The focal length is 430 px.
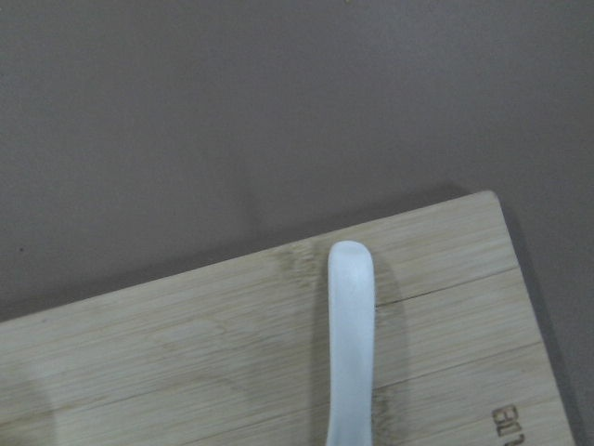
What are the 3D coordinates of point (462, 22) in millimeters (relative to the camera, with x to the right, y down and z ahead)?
(77, -94, 201)

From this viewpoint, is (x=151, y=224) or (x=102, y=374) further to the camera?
(x=151, y=224)

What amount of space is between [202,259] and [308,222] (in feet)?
0.161

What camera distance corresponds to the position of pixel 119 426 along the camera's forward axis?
0.167m

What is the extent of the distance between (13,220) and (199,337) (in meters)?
0.100

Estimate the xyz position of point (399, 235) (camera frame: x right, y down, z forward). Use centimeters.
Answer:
(4.2, 0.4, 17.6)

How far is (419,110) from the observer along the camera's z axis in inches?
7.74

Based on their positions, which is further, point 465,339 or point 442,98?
point 442,98

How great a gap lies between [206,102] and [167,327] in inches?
3.93

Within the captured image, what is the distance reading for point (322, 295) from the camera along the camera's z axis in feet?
0.568

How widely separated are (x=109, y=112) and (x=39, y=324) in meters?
0.095

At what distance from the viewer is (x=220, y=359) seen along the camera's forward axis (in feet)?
0.558

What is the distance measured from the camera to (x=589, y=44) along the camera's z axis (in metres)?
0.200

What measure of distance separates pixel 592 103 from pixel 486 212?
8.0 cm

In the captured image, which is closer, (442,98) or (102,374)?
(102,374)

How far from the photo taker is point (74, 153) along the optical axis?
0.193 m

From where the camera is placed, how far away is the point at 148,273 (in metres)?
0.188

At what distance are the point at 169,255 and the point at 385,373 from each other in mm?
103

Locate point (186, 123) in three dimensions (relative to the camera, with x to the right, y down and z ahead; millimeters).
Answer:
(-50, -46, 195)

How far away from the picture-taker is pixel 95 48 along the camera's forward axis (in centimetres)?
19.8

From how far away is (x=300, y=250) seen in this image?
17.5 centimetres
